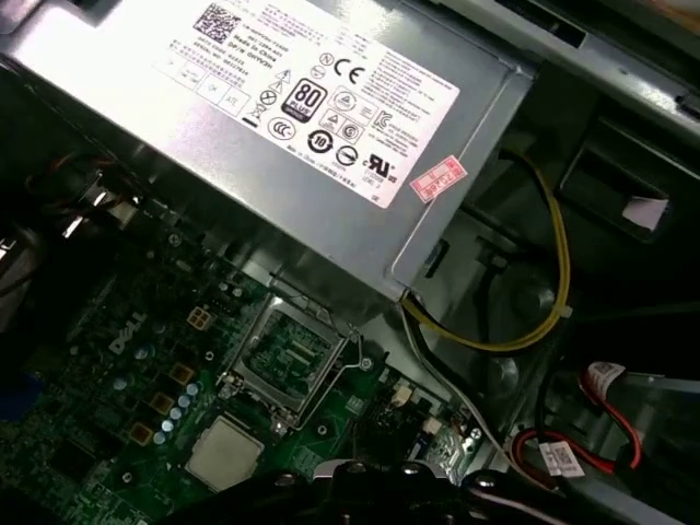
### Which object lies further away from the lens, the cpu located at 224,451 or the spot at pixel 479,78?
the cpu located at 224,451

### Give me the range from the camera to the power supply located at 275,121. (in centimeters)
around 11.8 centimeters

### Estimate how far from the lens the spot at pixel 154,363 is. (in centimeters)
around 23.9 centimeters

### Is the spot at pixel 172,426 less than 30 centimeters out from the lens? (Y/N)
Y

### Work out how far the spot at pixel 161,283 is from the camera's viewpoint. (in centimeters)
around 24.9 centimeters

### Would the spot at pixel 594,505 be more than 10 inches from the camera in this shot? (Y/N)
N

